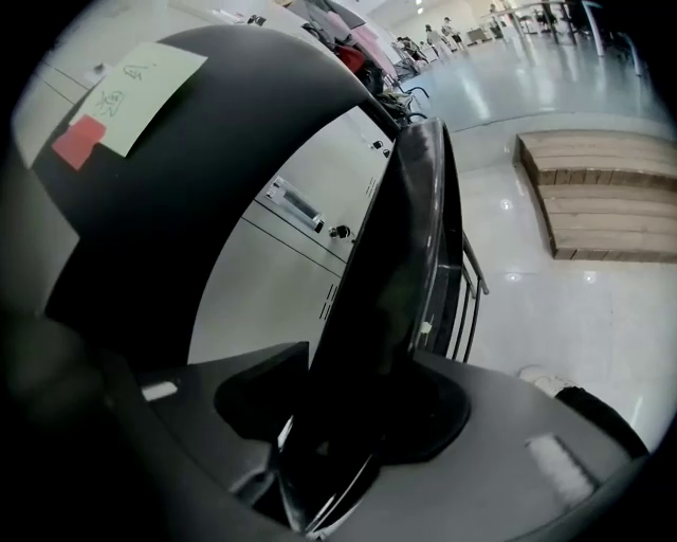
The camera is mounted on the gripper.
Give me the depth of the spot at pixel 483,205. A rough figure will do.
75cm, roughly.
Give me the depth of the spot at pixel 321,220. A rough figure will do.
26cm, roughly.
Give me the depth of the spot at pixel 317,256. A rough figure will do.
26cm, roughly.
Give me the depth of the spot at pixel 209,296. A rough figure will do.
15cm, roughly.
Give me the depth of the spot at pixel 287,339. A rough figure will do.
22cm, roughly.
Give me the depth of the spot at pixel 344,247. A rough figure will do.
30cm, roughly.
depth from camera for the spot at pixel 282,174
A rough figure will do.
It's roughly 21cm from the lens.
